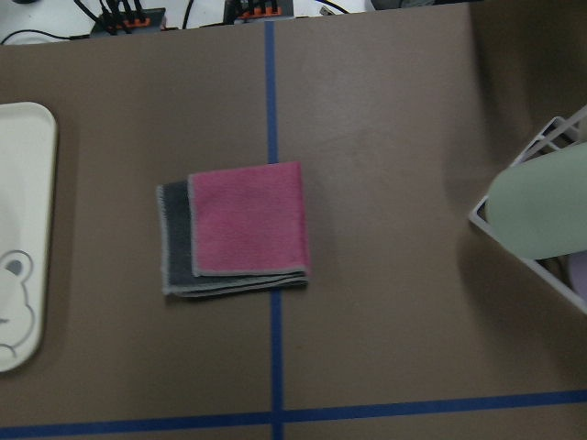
[INFO] less depth (pixel (266,323) vs pixel (523,23)): pixel (266,323)
[INFO] pixel (261,347) depth (from camera): 0.373 meters
[INFO] real distance pixel (477,348) to pixel (523,23): 0.337 meters
[INFO] pixel (74,214) to pixel (266,323) dist: 0.203 meters
[INFO] pixel (258,294) depth from viewpoint: 0.382 meters
[INFO] depth to pixel (141,280): 0.382 meters
